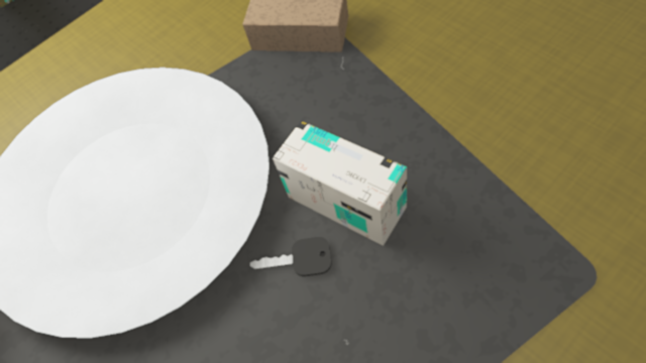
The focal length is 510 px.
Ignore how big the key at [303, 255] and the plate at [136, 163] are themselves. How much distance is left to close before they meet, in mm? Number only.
15
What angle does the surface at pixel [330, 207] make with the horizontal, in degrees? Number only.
90
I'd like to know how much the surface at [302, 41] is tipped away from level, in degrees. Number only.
90
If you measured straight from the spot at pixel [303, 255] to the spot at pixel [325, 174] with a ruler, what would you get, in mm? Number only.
60
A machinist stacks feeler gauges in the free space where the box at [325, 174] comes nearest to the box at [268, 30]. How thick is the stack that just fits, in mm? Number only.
106
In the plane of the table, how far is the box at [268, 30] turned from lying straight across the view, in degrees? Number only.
9
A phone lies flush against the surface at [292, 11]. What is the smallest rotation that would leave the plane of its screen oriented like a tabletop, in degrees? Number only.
0
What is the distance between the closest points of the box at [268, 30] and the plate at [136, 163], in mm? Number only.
48
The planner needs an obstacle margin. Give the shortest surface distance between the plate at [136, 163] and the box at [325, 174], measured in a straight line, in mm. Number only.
12
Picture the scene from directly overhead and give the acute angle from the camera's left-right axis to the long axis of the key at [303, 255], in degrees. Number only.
5
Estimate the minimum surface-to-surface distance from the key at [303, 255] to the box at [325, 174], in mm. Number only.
14
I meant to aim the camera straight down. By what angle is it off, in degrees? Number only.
31
